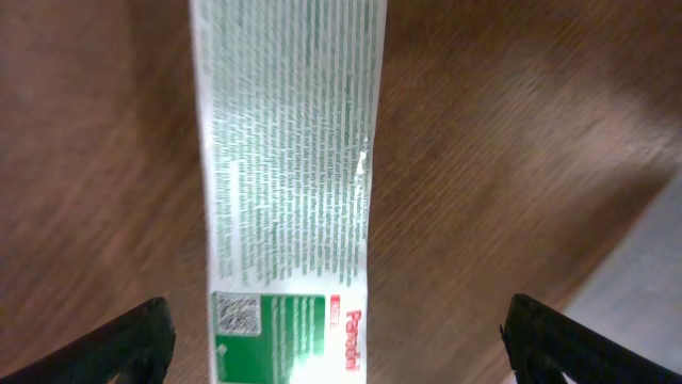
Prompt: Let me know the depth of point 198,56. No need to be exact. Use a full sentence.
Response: The camera sees point 198,56 at a depth of 12 centimetres.

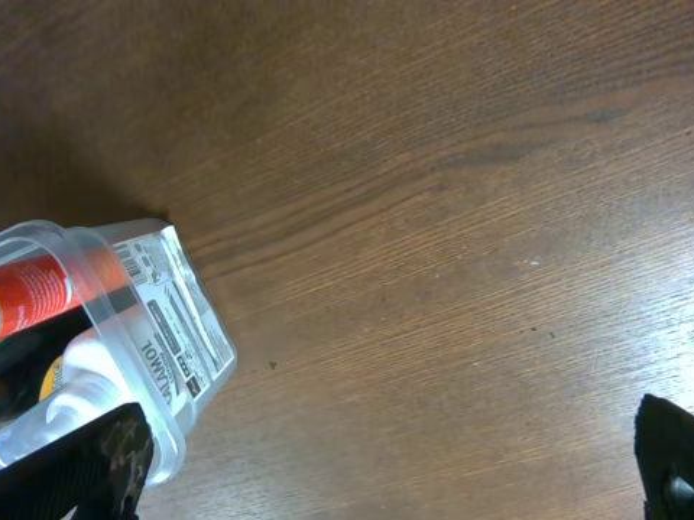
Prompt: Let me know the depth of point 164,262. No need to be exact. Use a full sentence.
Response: The camera sees point 164,262 at a depth of 28 centimetres.

